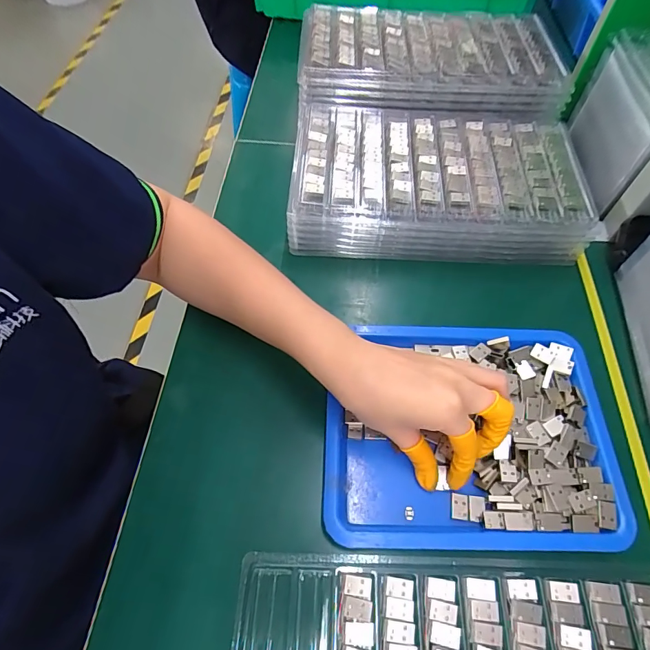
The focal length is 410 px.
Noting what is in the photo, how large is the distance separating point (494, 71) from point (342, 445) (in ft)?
1.415

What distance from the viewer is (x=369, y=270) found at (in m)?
0.431

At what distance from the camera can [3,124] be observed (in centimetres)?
21.9

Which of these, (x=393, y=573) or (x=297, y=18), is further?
(x=297, y=18)

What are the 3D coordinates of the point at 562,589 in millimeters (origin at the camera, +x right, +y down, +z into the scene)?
(162, 181, 259)

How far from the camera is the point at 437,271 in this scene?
42.7 cm

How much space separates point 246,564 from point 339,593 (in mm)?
68

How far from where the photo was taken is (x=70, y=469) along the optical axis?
27.6 centimetres

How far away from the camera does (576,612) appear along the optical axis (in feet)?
0.824

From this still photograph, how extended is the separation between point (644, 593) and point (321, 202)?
1.298 feet

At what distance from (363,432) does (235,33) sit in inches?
46.95

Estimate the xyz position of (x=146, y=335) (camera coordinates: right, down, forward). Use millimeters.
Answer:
(-559, 38, 1306)

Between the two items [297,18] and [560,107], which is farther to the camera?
[297,18]

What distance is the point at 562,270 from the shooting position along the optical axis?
1.372 ft

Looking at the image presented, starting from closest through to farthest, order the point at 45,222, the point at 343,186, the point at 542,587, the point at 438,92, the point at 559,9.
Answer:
1. the point at 45,222
2. the point at 542,587
3. the point at 343,186
4. the point at 438,92
5. the point at 559,9

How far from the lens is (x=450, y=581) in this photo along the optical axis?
0.863 ft

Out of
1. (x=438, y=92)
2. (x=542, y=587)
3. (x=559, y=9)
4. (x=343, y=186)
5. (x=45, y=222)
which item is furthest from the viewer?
(x=559, y=9)

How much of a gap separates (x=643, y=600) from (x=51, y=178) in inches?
18.00

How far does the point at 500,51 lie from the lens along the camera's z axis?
18.20 inches

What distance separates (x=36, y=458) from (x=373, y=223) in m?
0.313

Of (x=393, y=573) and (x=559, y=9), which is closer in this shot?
(x=393, y=573)

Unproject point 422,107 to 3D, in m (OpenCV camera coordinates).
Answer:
(0.111, -0.244, 0.469)

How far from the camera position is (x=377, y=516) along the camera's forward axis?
292 mm
